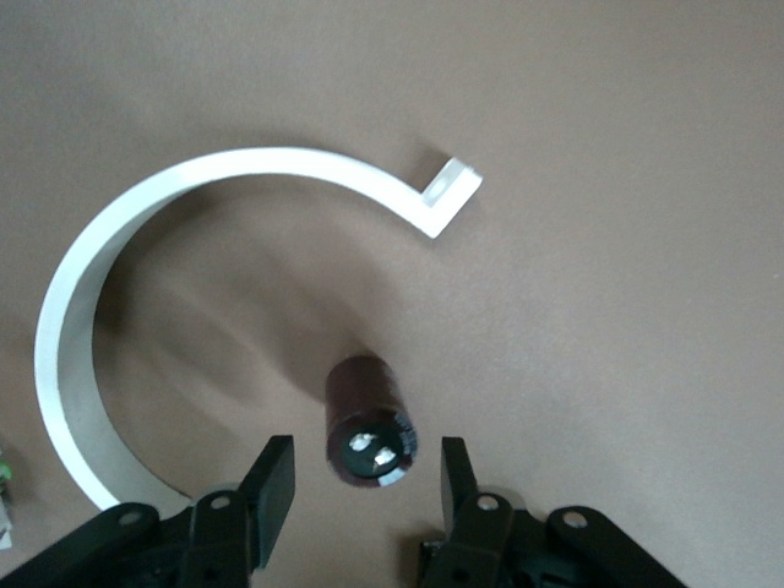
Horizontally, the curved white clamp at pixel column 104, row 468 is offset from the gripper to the left.
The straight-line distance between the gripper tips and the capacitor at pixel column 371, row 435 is 3cm.
